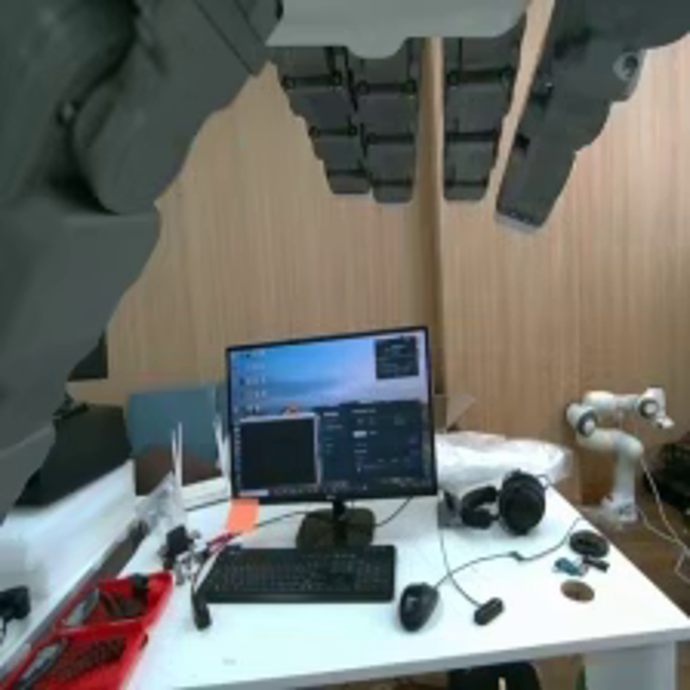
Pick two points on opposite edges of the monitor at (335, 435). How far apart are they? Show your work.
Physical span ~ 53.3 cm
Opposite edges: (233, 444), (432, 427)
Span in pixels = sqrt((432 - 233)**2 + (444 - 427)**2) = 200 px
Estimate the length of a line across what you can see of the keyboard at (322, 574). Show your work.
Physical span ~ 42.8 cm
Opposite edges: (211, 574), (392, 574)
Span in pixels = 392 - 211 = 181 px
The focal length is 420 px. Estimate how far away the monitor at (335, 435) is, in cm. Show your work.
Depth = focal length * physical span / span in pixels = 420 * 53.3 / 200 = 111.9 cm
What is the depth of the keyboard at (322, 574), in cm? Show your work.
Depth = focal length * physical span / span in pixels = 420 * 42.8 / 181 = 99.3 cm
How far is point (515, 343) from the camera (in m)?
2.611
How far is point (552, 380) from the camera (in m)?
2.653
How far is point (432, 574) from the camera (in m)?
0.935
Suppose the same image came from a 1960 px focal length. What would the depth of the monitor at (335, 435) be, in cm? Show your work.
Depth = focal length * physical span / span in pixels = 1960 * 53.3 / 200 = 522.3 cm
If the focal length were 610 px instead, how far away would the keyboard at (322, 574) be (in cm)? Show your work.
Depth = focal length * physical span / span in pixels = 610 * 42.8 / 181 = 144.2 cm
